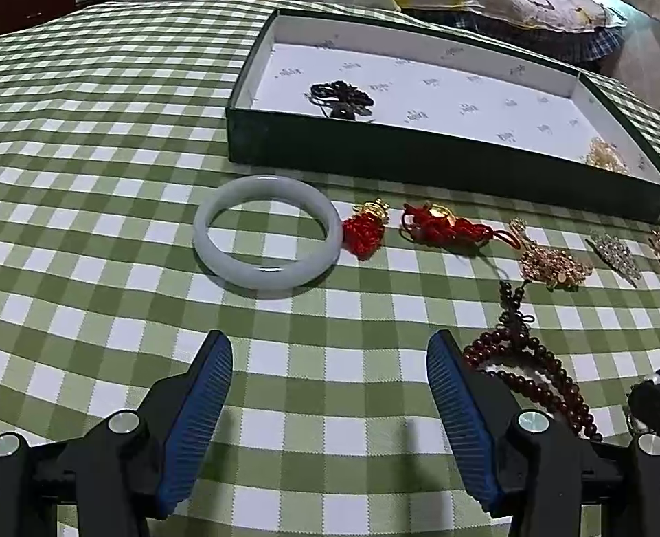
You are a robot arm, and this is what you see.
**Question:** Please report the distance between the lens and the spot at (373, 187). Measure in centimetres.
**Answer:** about 23.0 centimetres

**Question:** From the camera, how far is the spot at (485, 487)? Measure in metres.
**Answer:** about 0.068 metres

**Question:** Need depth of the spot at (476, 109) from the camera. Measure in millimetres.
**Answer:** about 316 millimetres

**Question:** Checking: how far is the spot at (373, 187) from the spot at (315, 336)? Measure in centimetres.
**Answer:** about 10.1 centimetres

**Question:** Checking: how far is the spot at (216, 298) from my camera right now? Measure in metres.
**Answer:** about 0.170 metres

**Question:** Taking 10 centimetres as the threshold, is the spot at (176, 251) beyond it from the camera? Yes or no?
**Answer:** yes

